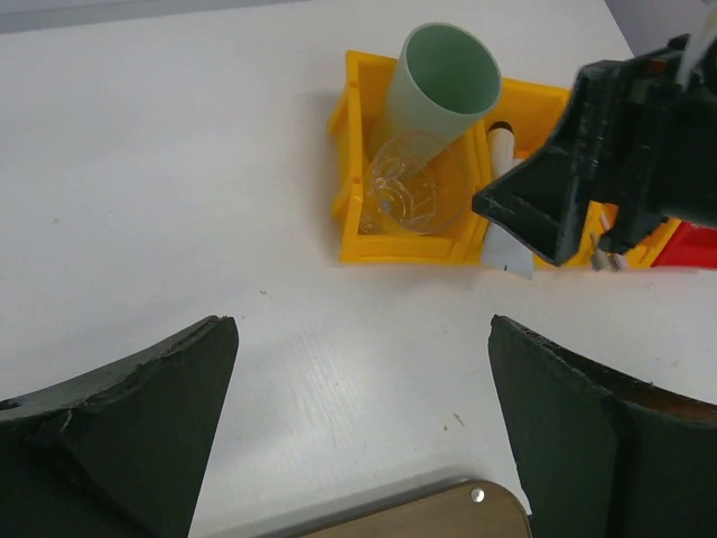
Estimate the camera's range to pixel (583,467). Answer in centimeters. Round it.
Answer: 8 cm
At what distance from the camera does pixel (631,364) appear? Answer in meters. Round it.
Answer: 0.49 m
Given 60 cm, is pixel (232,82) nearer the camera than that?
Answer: yes
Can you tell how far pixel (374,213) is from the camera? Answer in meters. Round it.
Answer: 0.41 m
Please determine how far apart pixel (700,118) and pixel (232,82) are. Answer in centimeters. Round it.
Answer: 38 cm
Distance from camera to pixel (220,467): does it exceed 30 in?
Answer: no
